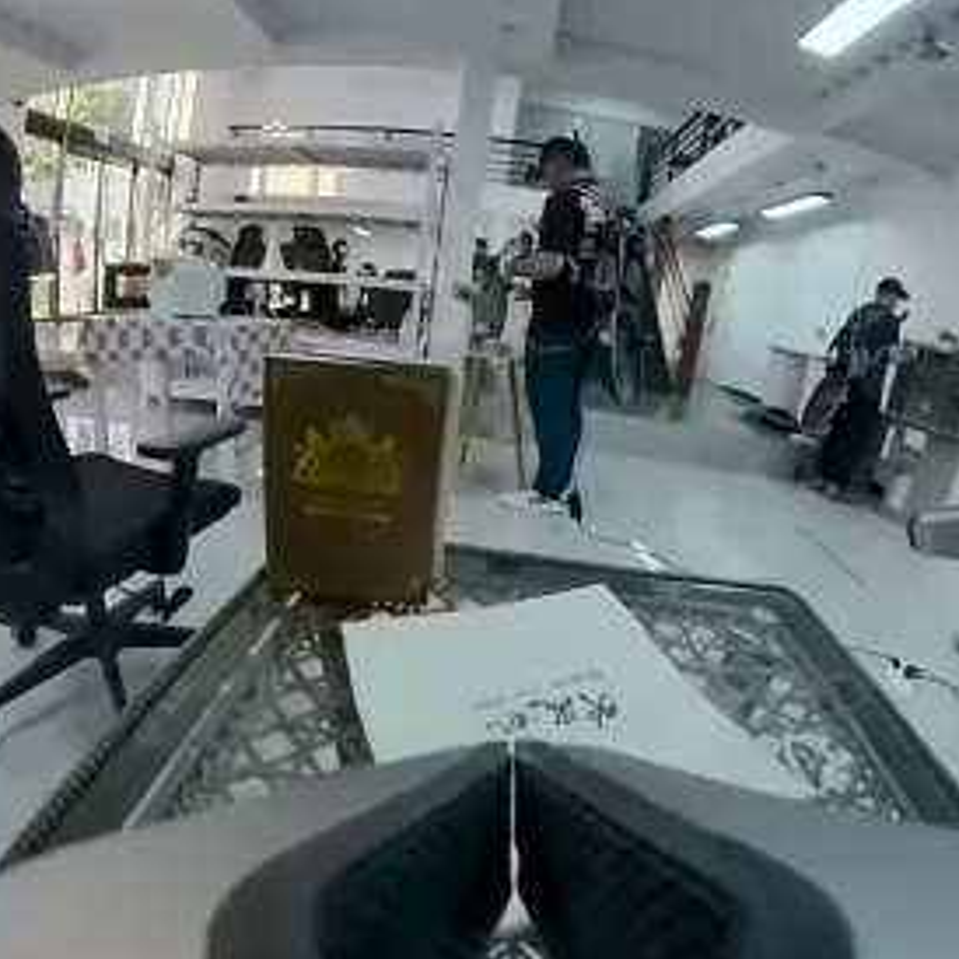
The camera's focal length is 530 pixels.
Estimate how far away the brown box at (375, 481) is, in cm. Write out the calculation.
True size ≈ 15.8 cm
Endpoints: (264, 481), (442, 481)
Apparent size = 442 - 264 = 178 px
Depth = focal length * true size / apparent size = 530 * 15.8 / 178 = 47.0 cm
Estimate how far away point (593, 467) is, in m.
3.630
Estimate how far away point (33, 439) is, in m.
0.662
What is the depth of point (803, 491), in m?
3.791
